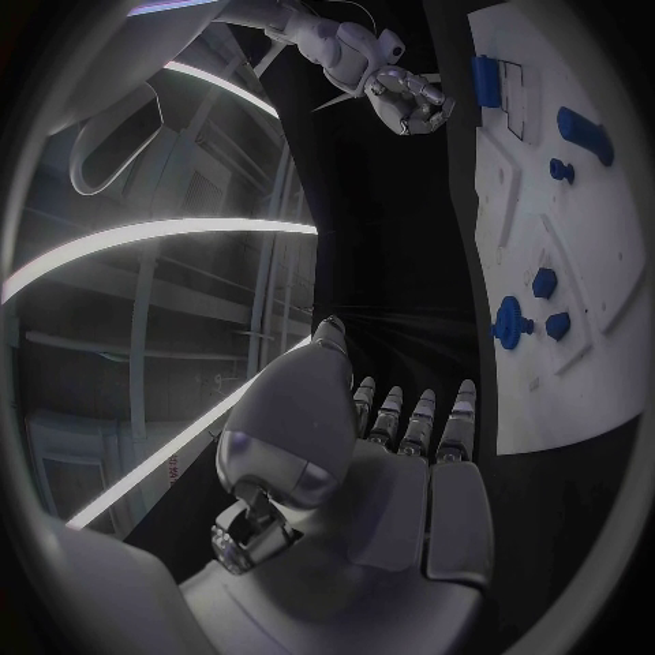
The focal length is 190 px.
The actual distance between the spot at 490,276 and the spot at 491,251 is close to 3.6 cm.
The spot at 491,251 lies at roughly 24.0 cm from the camera.
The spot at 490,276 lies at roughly 25.6 cm from the camera.
